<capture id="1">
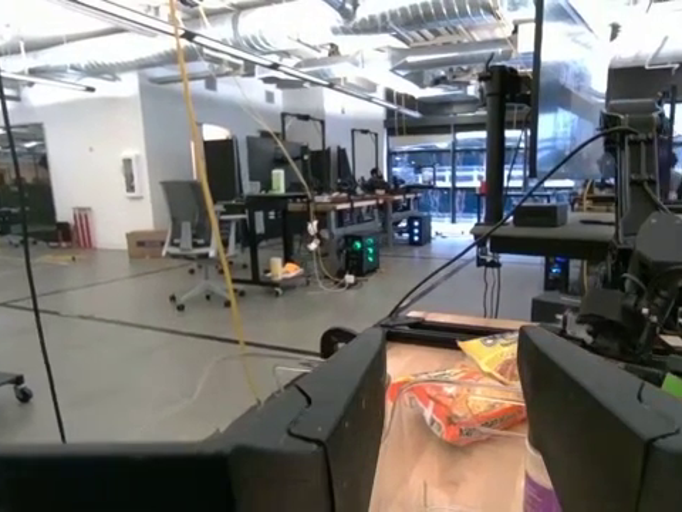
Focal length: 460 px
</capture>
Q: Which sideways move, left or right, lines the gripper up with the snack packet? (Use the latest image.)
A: right
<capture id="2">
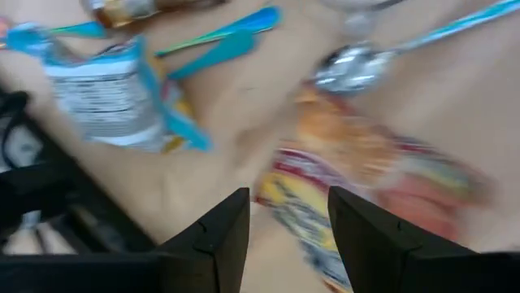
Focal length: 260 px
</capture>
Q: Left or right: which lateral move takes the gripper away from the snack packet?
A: right
